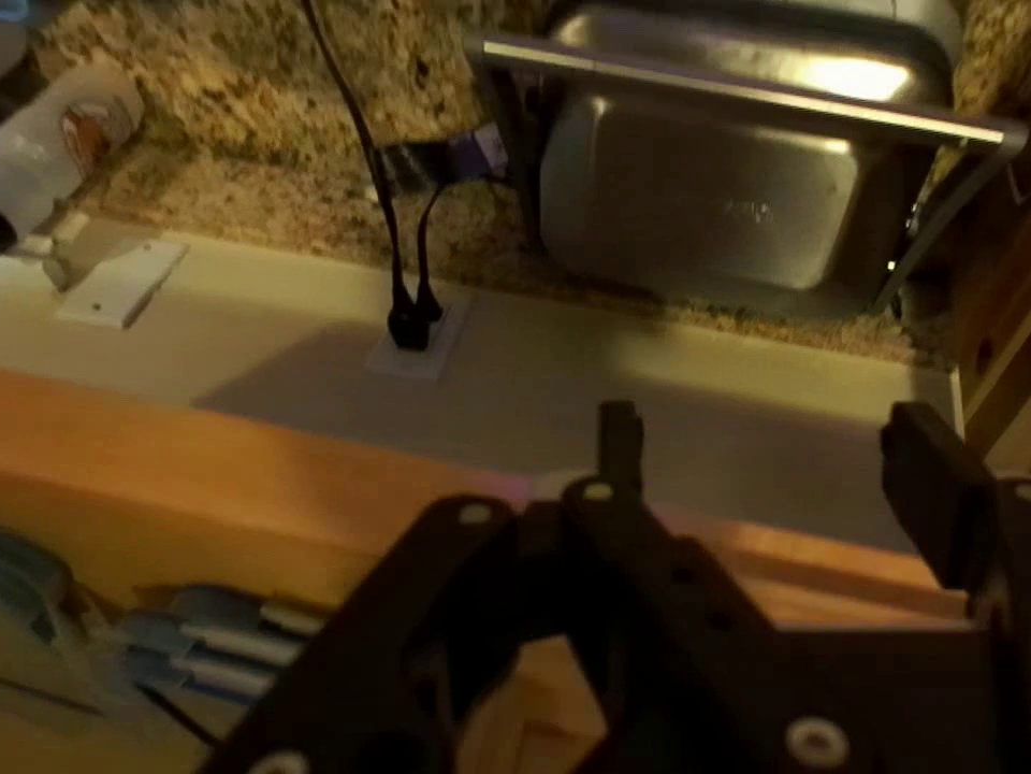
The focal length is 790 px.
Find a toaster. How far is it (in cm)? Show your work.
Location: (726, 127)
Opposite edges: (510, 158), (1012, 158)
Apparent size = 1012 - 510 = 502 px
Physical size ~ 35.4 cm
Depth = focal length * physical size / apparent size = 790 * 35.4 / 502 = 55.7 cm
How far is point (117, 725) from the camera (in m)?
0.485
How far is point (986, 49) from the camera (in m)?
0.614
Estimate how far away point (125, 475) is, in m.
0.283
